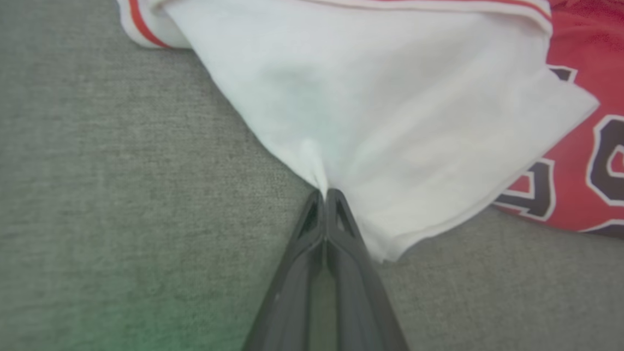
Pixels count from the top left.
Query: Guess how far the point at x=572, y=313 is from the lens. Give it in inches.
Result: 3.7 inches
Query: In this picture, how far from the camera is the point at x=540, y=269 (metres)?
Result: 0.096 metres
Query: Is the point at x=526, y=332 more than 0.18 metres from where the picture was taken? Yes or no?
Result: no
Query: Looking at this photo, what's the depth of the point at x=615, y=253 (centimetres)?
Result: 10.4 centimetres
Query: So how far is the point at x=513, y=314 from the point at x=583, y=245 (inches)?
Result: 1.8 inches
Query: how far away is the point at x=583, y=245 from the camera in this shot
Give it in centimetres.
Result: 10.1 centimetres
